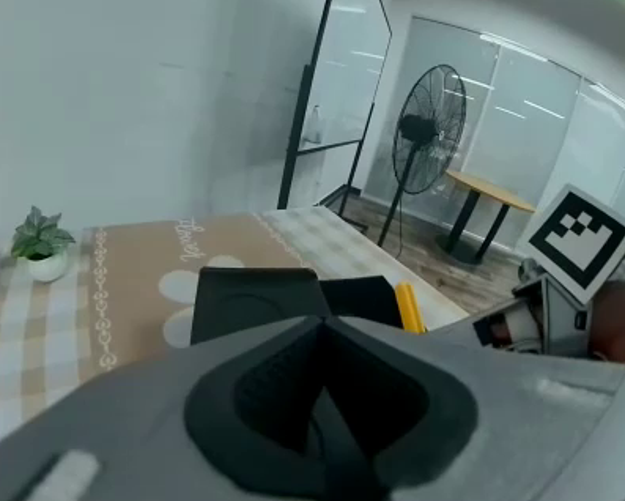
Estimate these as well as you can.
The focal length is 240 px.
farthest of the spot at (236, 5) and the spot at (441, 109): The spot at (441, 109).
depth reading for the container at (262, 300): 0.24 m.
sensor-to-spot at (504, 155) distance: 2.01 m.
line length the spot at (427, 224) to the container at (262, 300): 2.73 m.
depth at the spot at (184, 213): 0.84 m.
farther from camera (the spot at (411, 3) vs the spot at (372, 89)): The spot at (411, 3).
